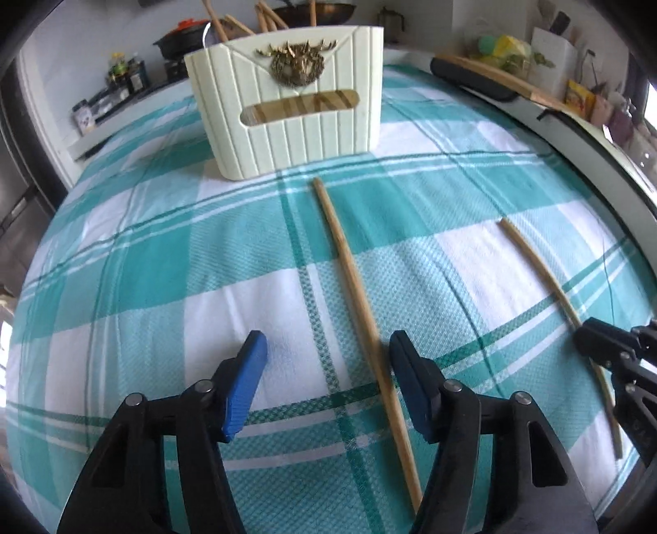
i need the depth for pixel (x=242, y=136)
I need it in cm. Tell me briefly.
Close to 17.5 cm.
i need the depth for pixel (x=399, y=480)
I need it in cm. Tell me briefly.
Close to 8.1 cm.
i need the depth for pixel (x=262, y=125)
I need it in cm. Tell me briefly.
Close to 17.3 cm.
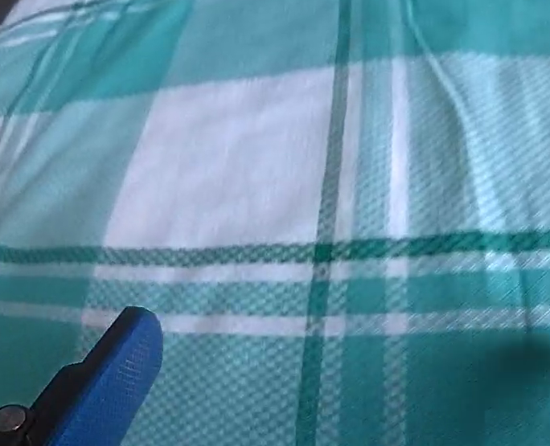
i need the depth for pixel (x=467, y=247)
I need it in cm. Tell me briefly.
Close to 13.0 cm.
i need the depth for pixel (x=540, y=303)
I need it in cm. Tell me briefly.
Close to 11.6 cm.
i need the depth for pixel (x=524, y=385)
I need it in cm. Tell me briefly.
Close to 10.7 cm.
